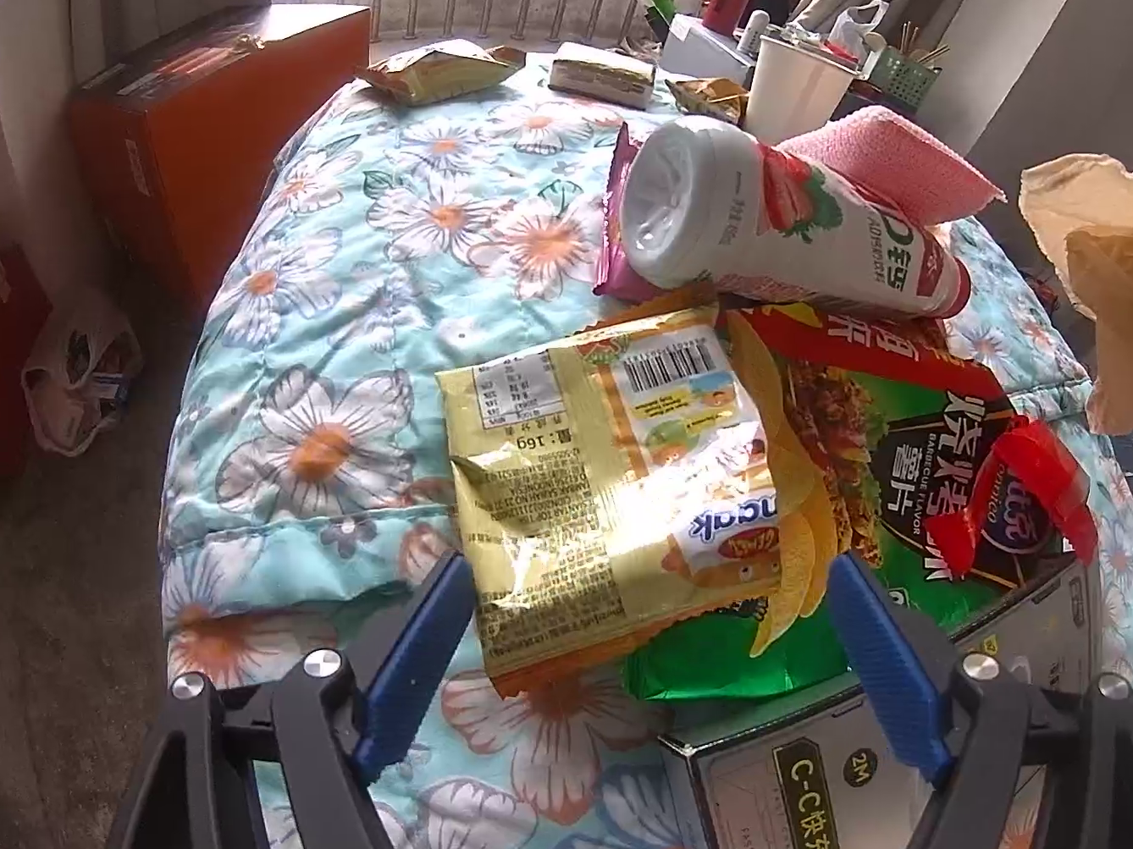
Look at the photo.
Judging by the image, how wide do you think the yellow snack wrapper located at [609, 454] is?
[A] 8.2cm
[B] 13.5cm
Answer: [A]
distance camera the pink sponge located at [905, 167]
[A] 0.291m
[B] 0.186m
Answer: [B]
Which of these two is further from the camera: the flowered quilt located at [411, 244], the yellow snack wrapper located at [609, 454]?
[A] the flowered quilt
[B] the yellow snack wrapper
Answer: [A]
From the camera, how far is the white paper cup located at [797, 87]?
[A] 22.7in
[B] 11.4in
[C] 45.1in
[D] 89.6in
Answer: [B]
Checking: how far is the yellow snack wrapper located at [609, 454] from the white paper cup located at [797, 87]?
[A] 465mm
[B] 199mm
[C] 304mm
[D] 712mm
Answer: [C]
